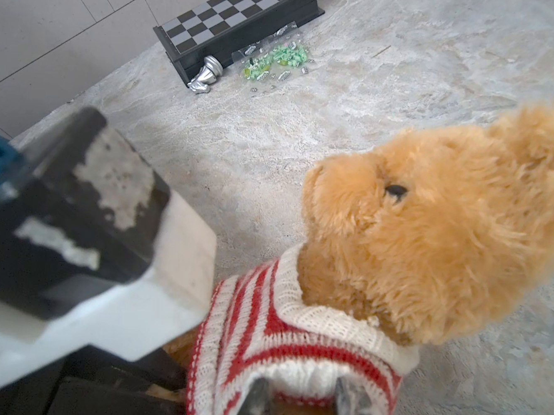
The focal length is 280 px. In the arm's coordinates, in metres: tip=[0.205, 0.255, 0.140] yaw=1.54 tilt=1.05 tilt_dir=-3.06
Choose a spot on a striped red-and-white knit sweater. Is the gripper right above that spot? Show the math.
Striped red-and-white knit sweater: at (287, 342)
Spot straight below the gripper: (293, 394)
Error right in the image ≈ -0.002 m
Error up in the image ≈ 0.016 m
Image right, in the arm's axes = (cos(yaw), sin(yaw)) = (cos(1.54), sin(1.54)) = (0.031, 1.000)
Image up, in the arm's axes = (-sin(yaw), cos(yaw)) = (-1.000, 0.031)
Move = error right × image right + error up × image up = -0.002 × (0.031, 1.000) + 0.016 × (-1.000, 0.031) = (-0.016, -0.002) m
Goal = tip + move = (0.205, 0.255) + (-0.016, -0.002) = (0.189, 0.253) m
Length of the move = √((-0.016)² + (-0.002)²) = 0.016 m
Lined up (within 0.02 m)? 0.016 < 0.02, so yes
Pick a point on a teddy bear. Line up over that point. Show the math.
Teddy bear: at (446, 220)
Spot straight below the gripper: (293, 394)
Error right in the image ≈ 0.060 m
Error up in the image ≈ 0.051 m
Image right, in the arm's axes = (cos(yaw), sin(yaw)) = (cos(1.54), sin(1.54)) = (0.031, 1.000)
Image up, in the arm's axes = (-sin(yaw), cos(yaw)) = (-1.000, 0.031)
Move = error right × image right + error up × image up = 0.060 × (0.031, 1.000) + 0.051 × (-1.000, 0.031) = (-0.049, 0.062) m
Goal = tip + move = (0.205, 0.255) + (-0.049, 0.062) = (0.156, 0.317) m
Length of the move = √((-0.049)² + 0.062²) = 0.079 m
Lined up to begin with (within 0.02 m)? 0.079 ≥ 0.02, so no
